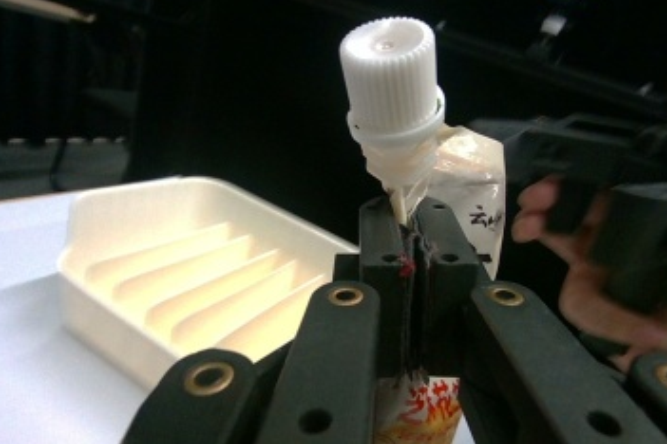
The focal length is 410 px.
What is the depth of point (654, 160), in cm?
18.4
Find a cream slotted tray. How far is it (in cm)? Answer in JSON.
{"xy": [192, 268], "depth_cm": 29.8}
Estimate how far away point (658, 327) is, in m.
0.197
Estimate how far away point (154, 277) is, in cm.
27.2
